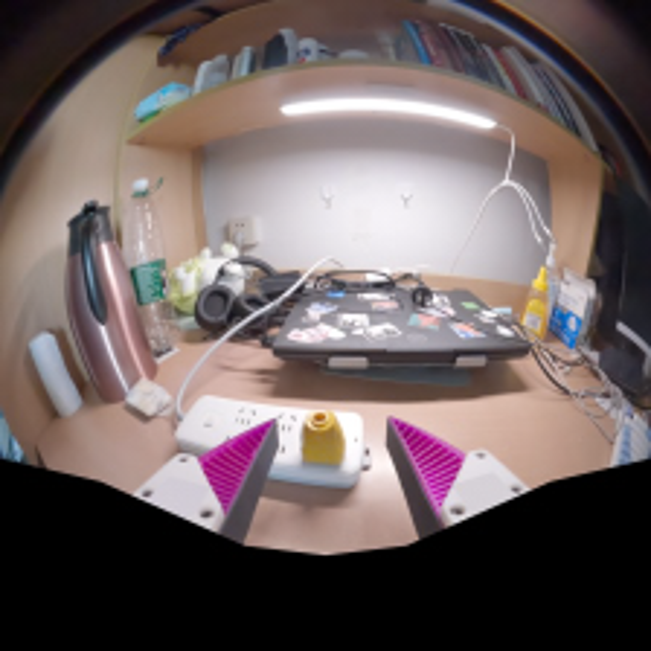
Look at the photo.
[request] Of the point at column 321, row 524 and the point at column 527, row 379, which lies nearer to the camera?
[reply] The point at column 321, row 524.
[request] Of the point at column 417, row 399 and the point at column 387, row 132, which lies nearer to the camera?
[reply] The point at column 417, row 399.
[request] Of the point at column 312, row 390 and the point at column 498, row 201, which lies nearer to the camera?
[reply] The point at column 312, row 390.
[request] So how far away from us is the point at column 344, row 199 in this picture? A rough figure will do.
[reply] 64 cm.
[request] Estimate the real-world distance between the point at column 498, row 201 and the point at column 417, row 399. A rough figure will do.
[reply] 67 cm.
